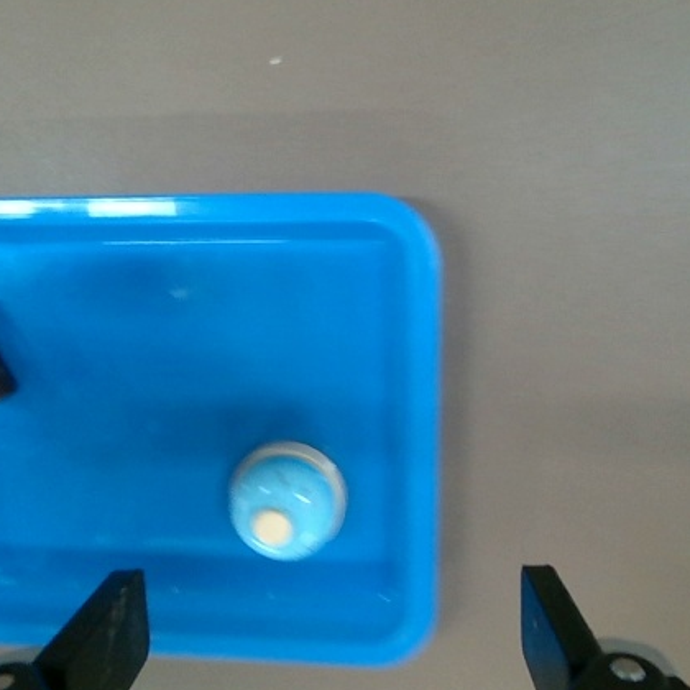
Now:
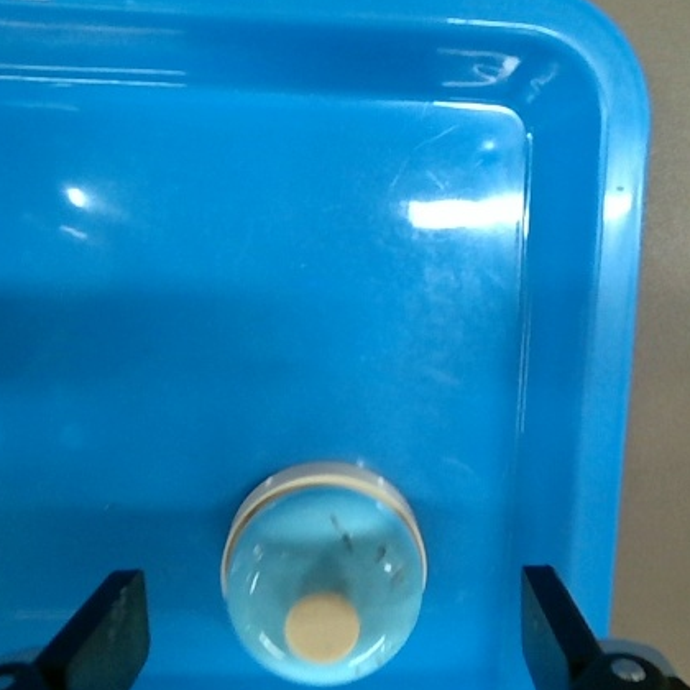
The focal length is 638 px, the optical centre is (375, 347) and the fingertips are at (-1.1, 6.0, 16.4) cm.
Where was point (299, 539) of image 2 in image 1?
[261, 483]
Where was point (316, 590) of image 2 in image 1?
[269, 508]
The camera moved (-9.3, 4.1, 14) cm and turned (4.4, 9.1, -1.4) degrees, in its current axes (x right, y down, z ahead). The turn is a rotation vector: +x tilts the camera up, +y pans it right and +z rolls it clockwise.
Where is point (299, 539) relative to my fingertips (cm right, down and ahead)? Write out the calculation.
In image 1: (261, 483)
Lens distortion: small
Without the rotation = (261, 483) rotated by (-4.4, -9.1, 1.4) degrees = (145, 538)
Parallax in x = 145 - 299 = -154 px
Pixels from centre = 145 - 375 = -230 px
Depth = (focal length * move right - pixels from centre * move ahead) / parallax = (638 * (-9.3) - (-230) * 14) / (-154) = (-5933.4 - (-3220)) / (-154) = -2713.4 / (-154) = 17.6 cm
Right of the camera = (x - centre x) * depth / focal length = (299 - 375) * 17.6 / 638 = -2.1 cm
Down from the camera = (y - centre y) * depth / focal length = (539 - 347) * 17.6 / 638 = 5.3 cm
Offset = (right, down, depth) - fingertips = (-2.1, 5.3, 17.6) - (-1.1, 6.0, 16.4) = (-1.0, -0.7, 1.2) cm
Is that point where the fingertips would close? maybe
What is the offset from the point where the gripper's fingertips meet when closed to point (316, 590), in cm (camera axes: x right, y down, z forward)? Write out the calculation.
In image 1: (269, 508)
Lens distortion: small
Without the rotation = (269, 508) rotated by (-4.4, -9.1, 1.4) degrees = (152, 565)
Parallax in x = 152 - 316 = -164 px
Pixels from centre = 152 - 375 = -223 px
Depth = (focal length * move right - pixels from centre * move ahead) / parallax = (638 * (-9.3) - (-223) * 14) / (-164) = (-5933.4 - (-3122)) / (-164) = -2811.4 / (-164) = 17.1 cm
Right of the camera = (x - centre x) * depth / focal length = (316 - 375) * 17.1 / 638 = -1.6 cm
Down from the camera = (y - centre y) * depth / focal length = (590 - 347) * 17.1 / 638 = 6.5 cm
Offset = (right, down, depth) - fingertips = (-1.6, 6.5, 17.1) - (-1.1, 6.0, 16.4) = (-0.5, 0.5, 0.7) cm
Is that point where the fingertips would close? maybe
